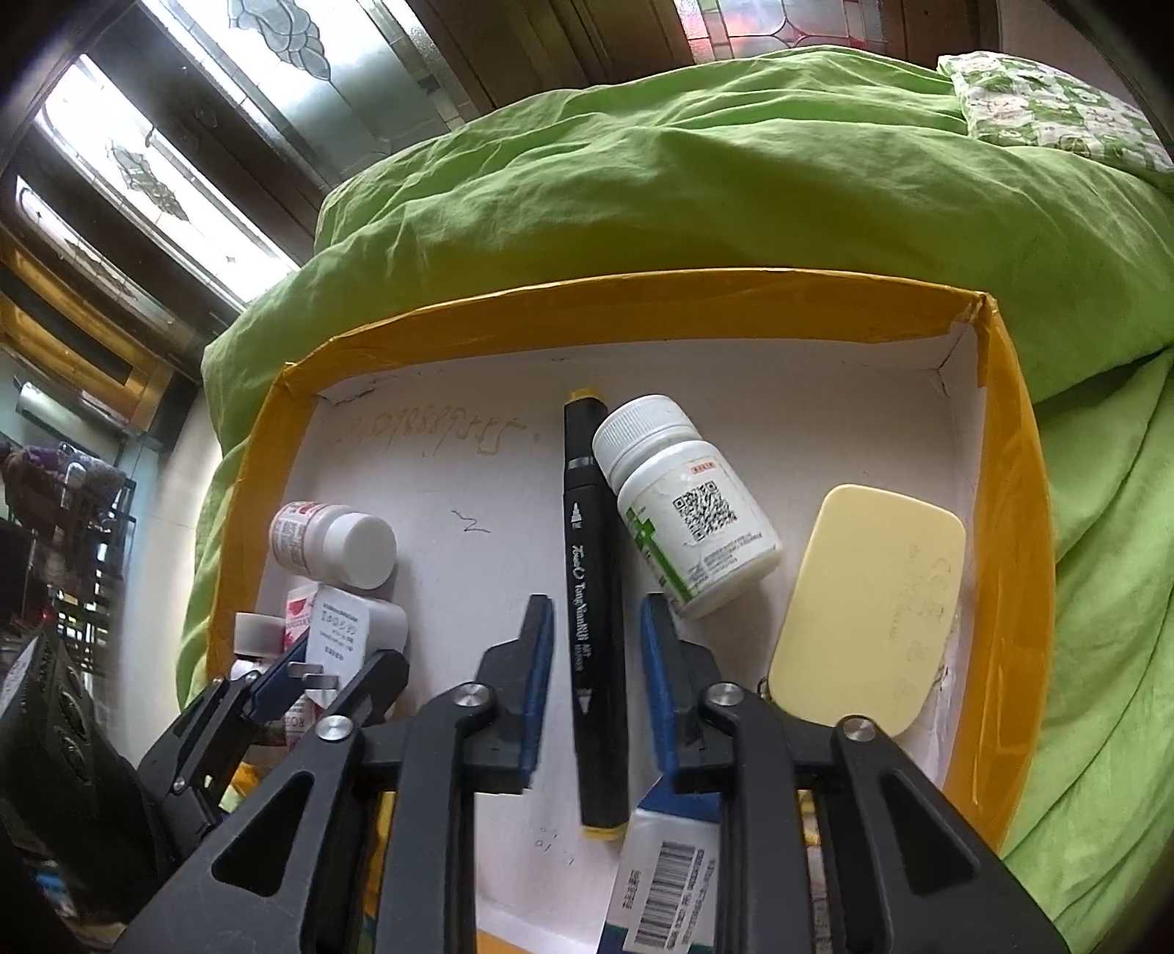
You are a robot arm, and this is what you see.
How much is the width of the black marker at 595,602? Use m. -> approx. 0.016 m
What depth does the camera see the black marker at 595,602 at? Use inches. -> approx. 4.9 in
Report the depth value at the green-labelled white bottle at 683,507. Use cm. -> approx. 11.0 cm
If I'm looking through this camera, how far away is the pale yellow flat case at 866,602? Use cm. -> approx. 9.4 cm
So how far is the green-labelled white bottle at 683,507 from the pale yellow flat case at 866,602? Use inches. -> approx. 2.1 in
